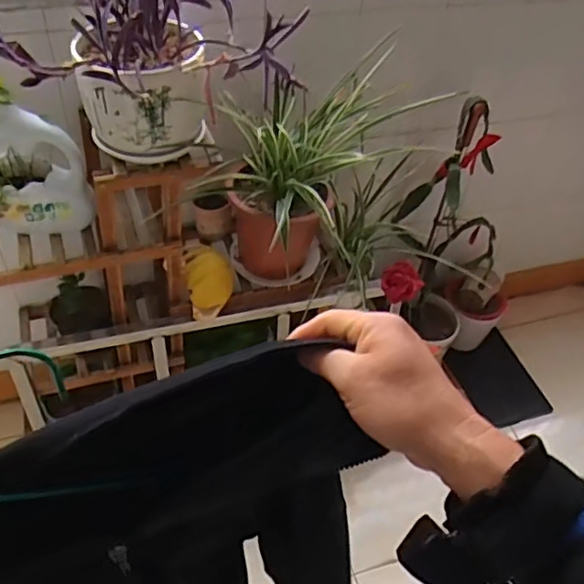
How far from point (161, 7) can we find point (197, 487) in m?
0.814

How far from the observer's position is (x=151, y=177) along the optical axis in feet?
3.522

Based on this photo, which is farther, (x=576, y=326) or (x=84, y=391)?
(x=576, y=326)

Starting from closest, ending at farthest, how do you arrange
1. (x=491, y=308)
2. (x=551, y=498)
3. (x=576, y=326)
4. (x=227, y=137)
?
(x=551, y=498) → (x=227, y=137) → (x=491, y=308) → (x=576, y=326)

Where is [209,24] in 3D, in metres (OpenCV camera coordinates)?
(-0.133, -0.430, 0.980)

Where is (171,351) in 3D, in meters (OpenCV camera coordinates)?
(-0.283, 0.141, 1.438)

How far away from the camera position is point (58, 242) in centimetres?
118.8

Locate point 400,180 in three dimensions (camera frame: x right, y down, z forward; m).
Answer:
(0.267, -0.274, 1.503)

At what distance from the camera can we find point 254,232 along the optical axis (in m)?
1.312

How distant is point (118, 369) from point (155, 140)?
632 millimetres

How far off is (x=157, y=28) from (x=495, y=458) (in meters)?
0.880

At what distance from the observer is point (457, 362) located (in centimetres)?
206.1

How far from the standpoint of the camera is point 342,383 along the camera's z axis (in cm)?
36.2

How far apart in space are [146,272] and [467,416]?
1309 millimetres

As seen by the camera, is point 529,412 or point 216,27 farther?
point 529,412

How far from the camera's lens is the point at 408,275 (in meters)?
1.408

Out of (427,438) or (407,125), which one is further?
(407,125)

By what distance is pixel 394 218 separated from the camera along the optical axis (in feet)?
5.328

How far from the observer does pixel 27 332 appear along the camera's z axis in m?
1.483

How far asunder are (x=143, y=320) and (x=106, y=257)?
435 mm

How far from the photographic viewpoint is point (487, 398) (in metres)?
2.035

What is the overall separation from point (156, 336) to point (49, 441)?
102.2 centimetres

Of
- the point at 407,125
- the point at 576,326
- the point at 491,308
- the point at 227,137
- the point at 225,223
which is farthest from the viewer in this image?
the point at 576,326
